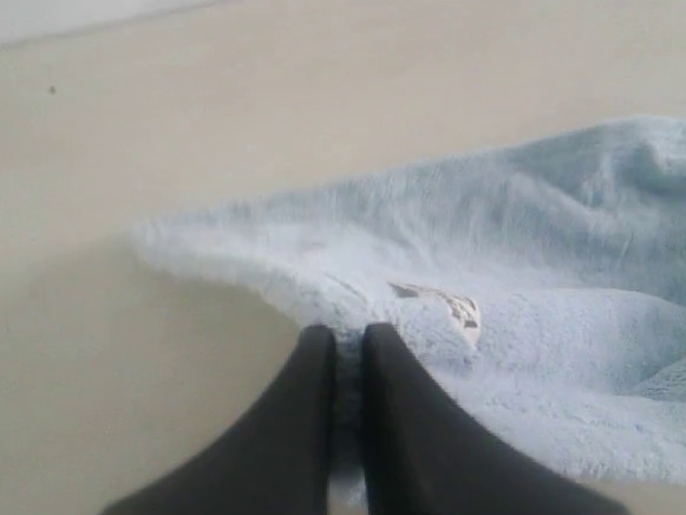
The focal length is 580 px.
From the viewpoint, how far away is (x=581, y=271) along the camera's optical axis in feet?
1.136

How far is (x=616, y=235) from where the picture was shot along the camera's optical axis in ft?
1.140

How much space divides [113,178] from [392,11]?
0.950ft

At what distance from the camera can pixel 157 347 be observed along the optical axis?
1.328ft

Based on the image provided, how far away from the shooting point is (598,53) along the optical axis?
0.541m

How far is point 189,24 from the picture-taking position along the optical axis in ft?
1.637

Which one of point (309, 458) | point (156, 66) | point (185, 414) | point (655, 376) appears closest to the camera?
point (309, 458)

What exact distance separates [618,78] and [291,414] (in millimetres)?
554

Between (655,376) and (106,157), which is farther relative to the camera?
(106,157)

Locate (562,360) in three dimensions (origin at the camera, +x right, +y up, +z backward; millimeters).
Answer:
(123, -58, -328)

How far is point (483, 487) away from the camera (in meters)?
0.061

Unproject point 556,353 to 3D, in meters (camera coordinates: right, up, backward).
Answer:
(0.120, -0.054, -0.329)

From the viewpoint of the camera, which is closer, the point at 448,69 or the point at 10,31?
the point at 10,31

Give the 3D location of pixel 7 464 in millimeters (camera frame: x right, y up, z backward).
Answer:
(-209, -129, -371)

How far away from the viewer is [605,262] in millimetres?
346

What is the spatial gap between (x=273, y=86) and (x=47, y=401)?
290mm

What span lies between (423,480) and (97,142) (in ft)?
1.475

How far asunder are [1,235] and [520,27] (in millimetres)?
471

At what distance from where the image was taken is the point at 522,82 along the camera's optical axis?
0.520 meters

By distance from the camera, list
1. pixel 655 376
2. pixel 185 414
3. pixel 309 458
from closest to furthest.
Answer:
pixel 309 458 < pixel 655 376 < pixel 185 414

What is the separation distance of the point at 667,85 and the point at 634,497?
39.5 cm

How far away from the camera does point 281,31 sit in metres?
0.509

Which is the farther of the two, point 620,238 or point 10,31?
point 10,31
